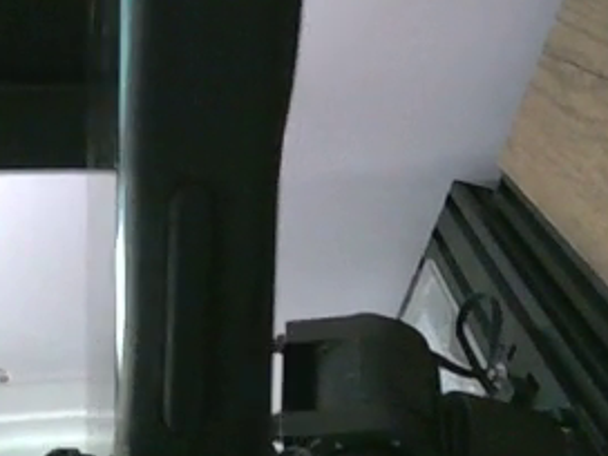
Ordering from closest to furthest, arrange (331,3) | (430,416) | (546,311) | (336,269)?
1. (430,416)
2. (546,311)
3. (331,3)
4. (336,269)

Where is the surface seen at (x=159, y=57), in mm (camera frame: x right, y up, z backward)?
(-11, 13, -63)

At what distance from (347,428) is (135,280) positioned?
1.109ft

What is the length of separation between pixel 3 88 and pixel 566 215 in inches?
16.48

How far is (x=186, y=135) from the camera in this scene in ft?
0.213

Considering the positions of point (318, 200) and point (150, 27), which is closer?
point (150, 27)

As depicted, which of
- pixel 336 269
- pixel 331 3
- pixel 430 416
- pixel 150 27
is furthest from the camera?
pixel 336 269

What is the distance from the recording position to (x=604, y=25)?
1.789 ft

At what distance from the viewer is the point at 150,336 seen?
68 millimetres

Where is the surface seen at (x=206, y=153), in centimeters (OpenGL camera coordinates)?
(-0.7, 0.6, -6.6)

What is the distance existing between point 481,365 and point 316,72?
25.2 cm

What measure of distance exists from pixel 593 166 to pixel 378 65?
0.701 feet

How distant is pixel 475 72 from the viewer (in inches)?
27.37

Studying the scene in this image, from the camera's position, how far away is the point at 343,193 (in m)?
0.730

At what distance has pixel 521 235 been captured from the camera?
59.3 centimetres

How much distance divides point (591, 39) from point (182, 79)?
1.768ft

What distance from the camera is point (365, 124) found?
705 mm

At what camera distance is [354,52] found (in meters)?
0.679

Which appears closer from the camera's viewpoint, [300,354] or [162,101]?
[162,101]

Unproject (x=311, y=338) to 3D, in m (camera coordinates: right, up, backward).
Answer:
(0.003, -0.053, -0.431)

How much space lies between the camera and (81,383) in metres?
0.447

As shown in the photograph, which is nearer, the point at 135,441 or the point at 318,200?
the point at 135,441

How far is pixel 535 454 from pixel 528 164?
225 millimetres
